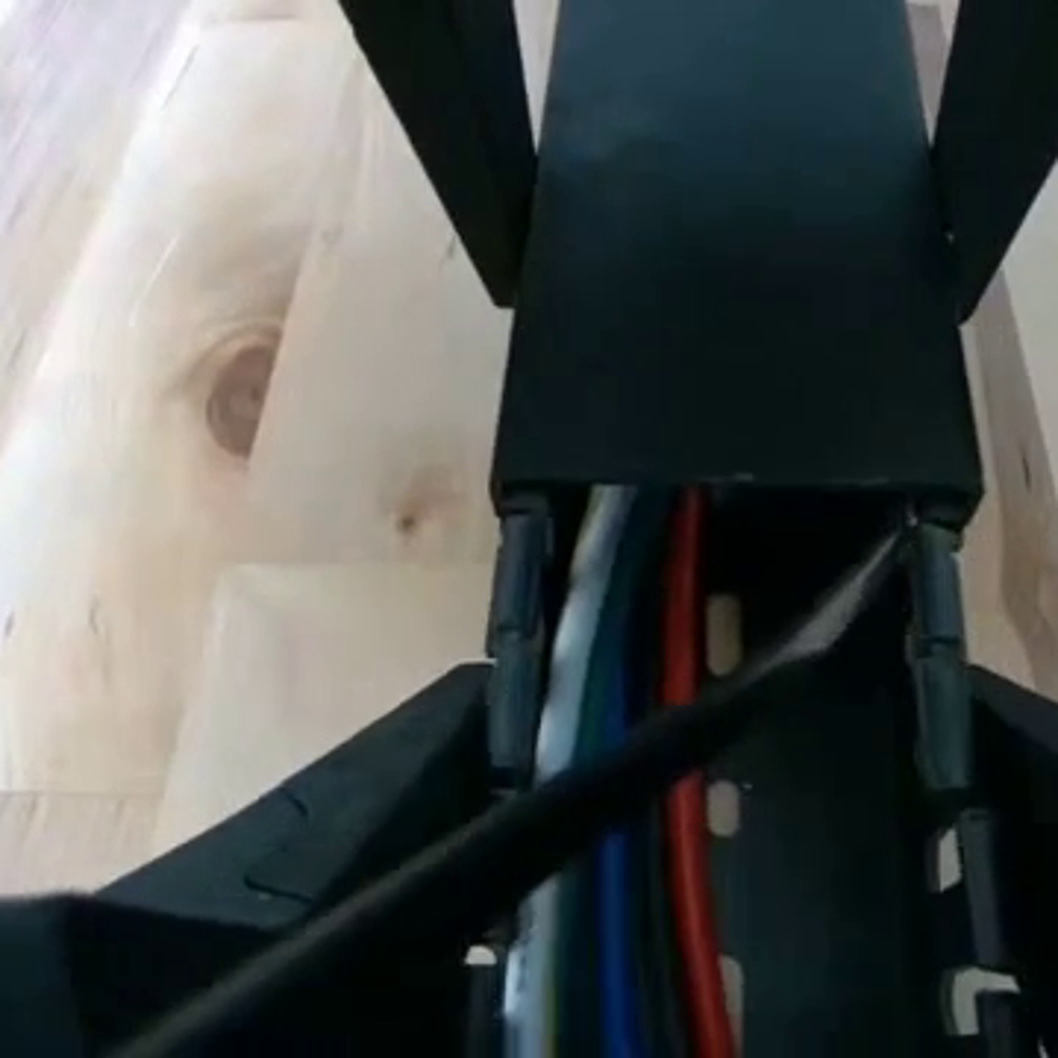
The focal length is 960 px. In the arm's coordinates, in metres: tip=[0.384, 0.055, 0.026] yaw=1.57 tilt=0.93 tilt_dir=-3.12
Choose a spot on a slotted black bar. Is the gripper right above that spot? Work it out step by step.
Slotted black bar: at (827, 853)
Spot straight below the gripper: (725, 744)
Gap right in the picture: about 0.012 m
Gap up in the picture: about -0.013 m
Picture right, in the arm's axes = (cos(yaw), sin(yaw)) = (cos(1.57), sin(1.57)) = (0.001, 1.000)
Picture up, in the arm's axes = (-sin(yaw), cos(yaw)) = (-1.000, 0.001)
Move = gap right * picture right + gap up * picture up = 0.012 * (0.001, 1.000) + (-0.013) * (-1.000, 0.001) = (0.013, 0.012) m
New position = tip + move = (0.384, 0.055) + (0.013, 0.012) = (0.397, 0.067) m
Distance to move = sqrt(0.013^2 + 0.012^2) = 0.018 m
Lined up (within 0.02 m)? 0.018 < 0.02, so yes
